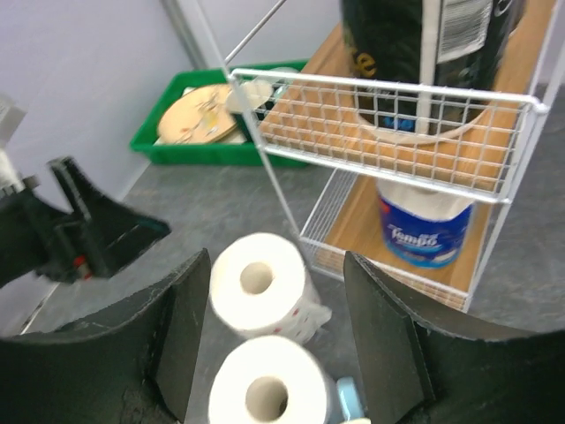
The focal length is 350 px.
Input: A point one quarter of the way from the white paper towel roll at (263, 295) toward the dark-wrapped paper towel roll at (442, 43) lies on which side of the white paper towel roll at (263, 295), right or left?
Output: right
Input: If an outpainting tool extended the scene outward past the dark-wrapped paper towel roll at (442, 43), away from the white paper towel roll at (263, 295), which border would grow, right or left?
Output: right
